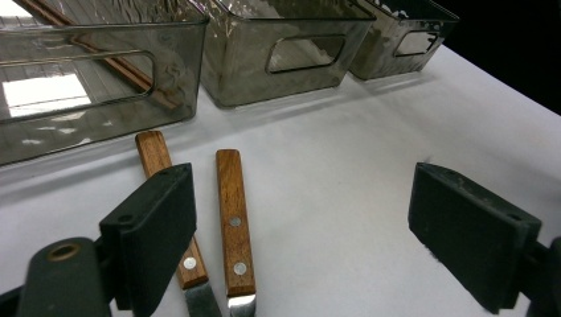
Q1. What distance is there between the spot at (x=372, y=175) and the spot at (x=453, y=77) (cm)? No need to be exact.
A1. 31 cm

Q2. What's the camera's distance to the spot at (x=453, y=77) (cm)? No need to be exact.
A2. 43 cm

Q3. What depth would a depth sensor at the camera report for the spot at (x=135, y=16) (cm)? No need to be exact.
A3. 25 cm

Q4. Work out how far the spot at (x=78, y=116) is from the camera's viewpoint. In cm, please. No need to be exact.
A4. 16 cm

